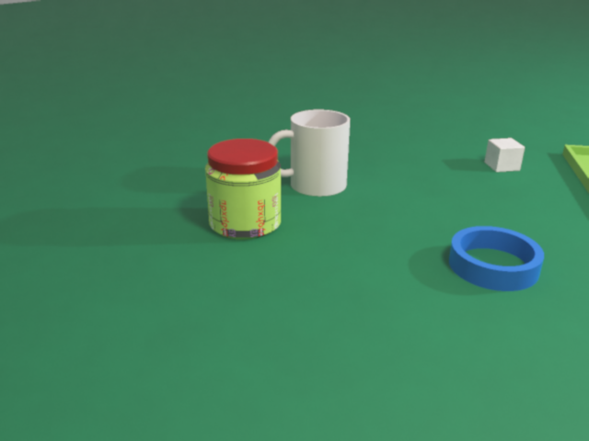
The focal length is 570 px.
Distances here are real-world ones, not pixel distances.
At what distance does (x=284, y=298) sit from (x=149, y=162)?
0.41 m

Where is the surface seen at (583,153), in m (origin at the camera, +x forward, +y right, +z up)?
(0.905, 0.456, 0.105)

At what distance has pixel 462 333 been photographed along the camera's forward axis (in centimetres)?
52.1

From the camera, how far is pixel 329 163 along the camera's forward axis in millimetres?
754

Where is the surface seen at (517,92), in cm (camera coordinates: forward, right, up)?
(123.7, 48.1, 27.6)

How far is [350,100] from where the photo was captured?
1.17 metres

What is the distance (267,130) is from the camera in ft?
3.31

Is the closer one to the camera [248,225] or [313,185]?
[248,225]

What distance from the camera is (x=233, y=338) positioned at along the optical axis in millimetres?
513

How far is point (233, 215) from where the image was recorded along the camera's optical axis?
25.53 inches

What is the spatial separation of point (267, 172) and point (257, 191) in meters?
0.03

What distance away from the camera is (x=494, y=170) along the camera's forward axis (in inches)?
33.61

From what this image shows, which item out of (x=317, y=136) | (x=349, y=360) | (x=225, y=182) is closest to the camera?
(x=349, y=360)

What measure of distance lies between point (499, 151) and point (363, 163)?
0.20 metres

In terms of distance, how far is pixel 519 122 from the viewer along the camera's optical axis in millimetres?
1056

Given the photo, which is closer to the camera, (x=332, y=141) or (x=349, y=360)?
(x=349, y=360)

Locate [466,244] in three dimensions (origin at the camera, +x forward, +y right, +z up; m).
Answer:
(0.644, 0.192, -0.027)

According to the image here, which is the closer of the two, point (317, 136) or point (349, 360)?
point (349, 360)

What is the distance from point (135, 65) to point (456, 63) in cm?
81.2

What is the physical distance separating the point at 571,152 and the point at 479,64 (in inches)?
25.90

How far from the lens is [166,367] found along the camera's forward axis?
1.575ft

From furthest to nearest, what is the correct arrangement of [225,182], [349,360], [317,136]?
[317,136] → [225,182] → [349,360]

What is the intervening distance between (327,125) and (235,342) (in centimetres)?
39.4
